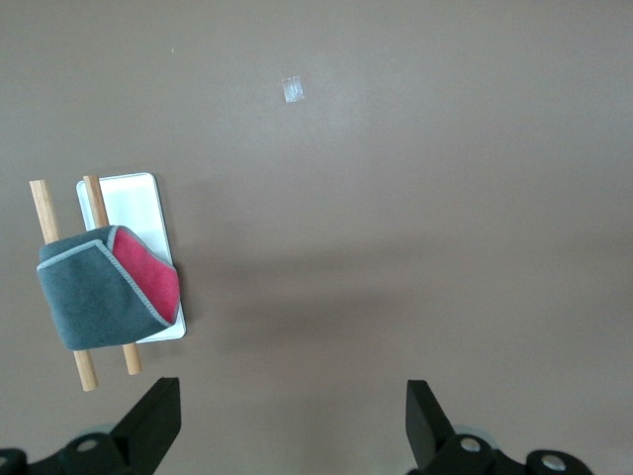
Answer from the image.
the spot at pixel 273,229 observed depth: 21.3 in
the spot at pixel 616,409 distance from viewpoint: 23.3 in
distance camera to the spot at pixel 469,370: 22.8 in
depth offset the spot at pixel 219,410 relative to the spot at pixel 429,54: 3.5 in
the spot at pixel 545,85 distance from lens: 20.0 in
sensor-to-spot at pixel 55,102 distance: 20.1 in
